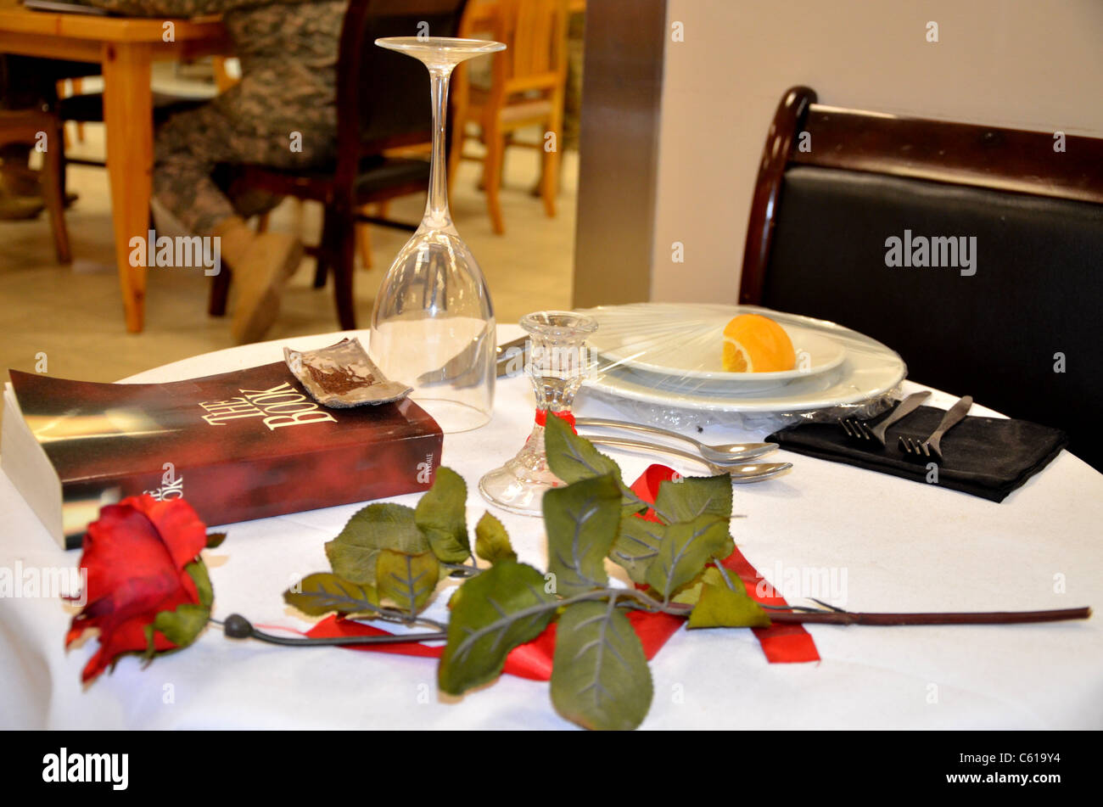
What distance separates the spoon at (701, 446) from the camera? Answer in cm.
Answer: 105.2 cm.
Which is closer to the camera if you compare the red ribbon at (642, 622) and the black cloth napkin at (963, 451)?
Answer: The red ribbon.
